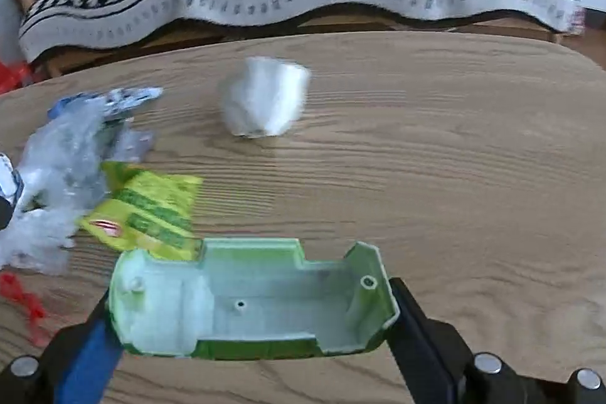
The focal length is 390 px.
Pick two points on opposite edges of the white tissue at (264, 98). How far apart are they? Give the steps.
Physical size ≈ 6.8 cm
Endpoints: (221, 91), (303, 105)
Apparent size = √((303 - 221)² + (105 - 91)²) = 83 px
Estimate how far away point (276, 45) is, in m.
0.455
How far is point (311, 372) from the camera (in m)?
0.187
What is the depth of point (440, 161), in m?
0.273
